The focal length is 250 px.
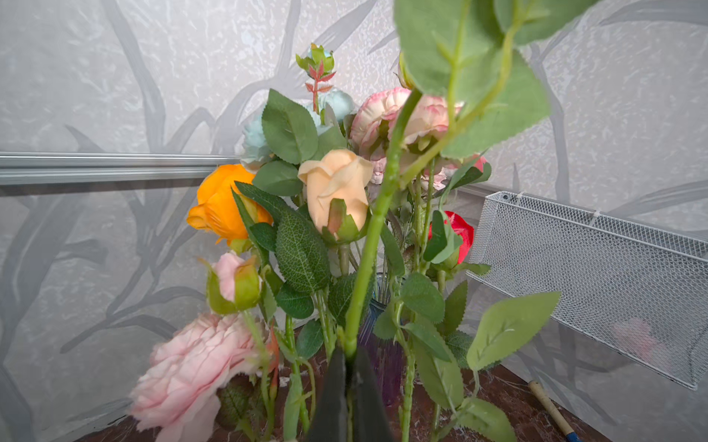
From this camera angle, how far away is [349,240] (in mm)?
162

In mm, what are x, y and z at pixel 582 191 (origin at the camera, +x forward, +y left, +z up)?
(508, -457, 56)

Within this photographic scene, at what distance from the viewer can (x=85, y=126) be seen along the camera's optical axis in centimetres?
31.3

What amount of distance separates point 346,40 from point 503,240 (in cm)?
54.5

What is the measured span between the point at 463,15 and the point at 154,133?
1.442ft

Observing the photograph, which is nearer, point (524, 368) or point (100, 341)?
point (100, 341)

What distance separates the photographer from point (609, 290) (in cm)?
47.4

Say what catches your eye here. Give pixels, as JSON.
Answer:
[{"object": "long green stem", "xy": [370, 235]}]

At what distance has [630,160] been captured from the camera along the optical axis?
454mm

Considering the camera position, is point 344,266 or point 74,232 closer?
point 344,266

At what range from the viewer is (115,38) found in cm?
30.7

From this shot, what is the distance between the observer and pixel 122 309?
0.401 meters

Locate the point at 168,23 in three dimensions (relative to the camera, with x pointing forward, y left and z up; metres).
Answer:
(0.334, 0.250, 0.250)

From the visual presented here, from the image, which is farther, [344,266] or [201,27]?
[201,27]

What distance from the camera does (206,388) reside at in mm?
125

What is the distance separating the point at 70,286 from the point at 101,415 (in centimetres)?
22.5

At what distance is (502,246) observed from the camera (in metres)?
0.609

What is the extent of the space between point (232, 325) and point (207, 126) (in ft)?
1.200
